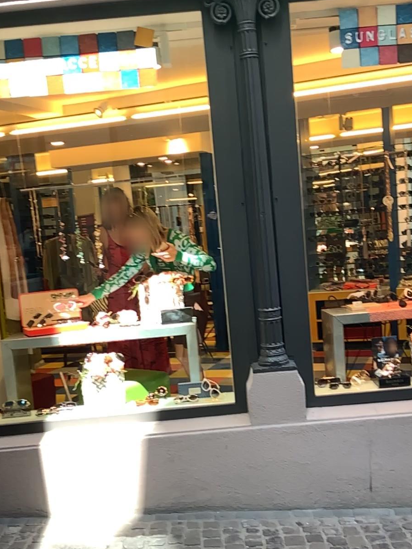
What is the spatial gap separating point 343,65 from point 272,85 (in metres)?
0.44

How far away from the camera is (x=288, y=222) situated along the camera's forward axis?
12.9 ft

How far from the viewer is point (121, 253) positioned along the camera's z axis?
189 inches

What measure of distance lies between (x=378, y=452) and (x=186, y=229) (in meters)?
1.83

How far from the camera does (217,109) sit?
380 centimetres

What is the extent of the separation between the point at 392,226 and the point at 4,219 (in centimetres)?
252

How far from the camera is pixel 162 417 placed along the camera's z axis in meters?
4.03

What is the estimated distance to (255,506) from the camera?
393cm

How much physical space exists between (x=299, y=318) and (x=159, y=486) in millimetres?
1200

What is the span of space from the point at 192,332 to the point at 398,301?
50.8 inches

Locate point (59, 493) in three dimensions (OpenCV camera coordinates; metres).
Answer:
(-0.79, 1.18, 3.90)

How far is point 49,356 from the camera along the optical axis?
4650 mm

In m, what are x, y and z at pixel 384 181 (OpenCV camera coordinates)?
(1.11, -0.57, 4.52)

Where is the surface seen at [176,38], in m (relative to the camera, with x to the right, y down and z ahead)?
(-0.16, -1.24, 3.92)

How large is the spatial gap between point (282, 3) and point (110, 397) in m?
2.28

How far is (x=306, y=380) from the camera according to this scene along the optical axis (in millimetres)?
4032

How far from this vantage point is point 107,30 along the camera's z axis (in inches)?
152

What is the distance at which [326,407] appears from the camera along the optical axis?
3977 mm
